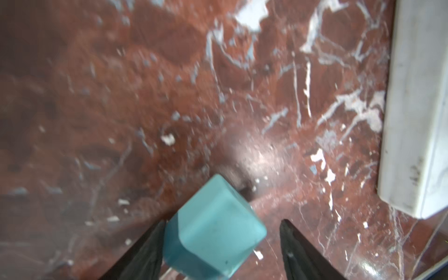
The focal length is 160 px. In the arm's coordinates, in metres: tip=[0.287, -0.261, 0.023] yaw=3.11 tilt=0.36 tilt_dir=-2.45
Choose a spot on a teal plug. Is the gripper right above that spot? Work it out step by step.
Teal plug: at (213, 227)
Where the gripper would land: (222, 230)
Error right in the image ≈ -0.007 m
Error up in the image ≈ 0.014 m
Image right, in the arm's axes = (cos(yaw), sin(yaw)) = (cos(3.11), sin(3.11)) = (-1.000, 0.032)
Image up, in the arm's axes = (-sin(yaw), cos(yaw)) = (-0.032, -1.000)
Move = error right * image right + error up * image up = -0.007 * (-1.000, 0.032) + 0.014 * (-0.032, -1.000) = (0.007, -0.014) m
Target = tip + move = (0.287, -0.261) + (0.007, -0.014) = (0.294, -0.275) m
Distance to move = sqrt(0.007^2 + (-0.014)^2) = 0.016 m
Lined up (within 0.02 m)? 0.016 < 0.02, so yes
